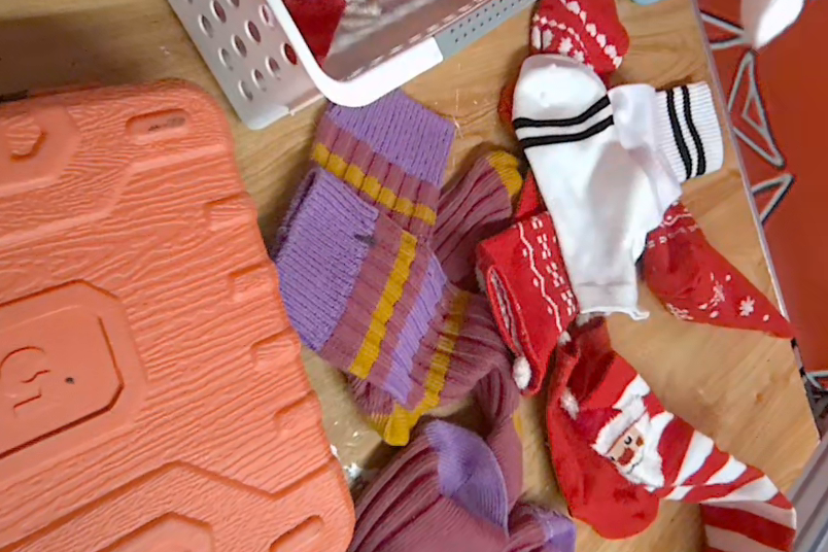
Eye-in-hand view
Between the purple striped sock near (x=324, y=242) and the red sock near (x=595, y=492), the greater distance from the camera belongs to the red sock.
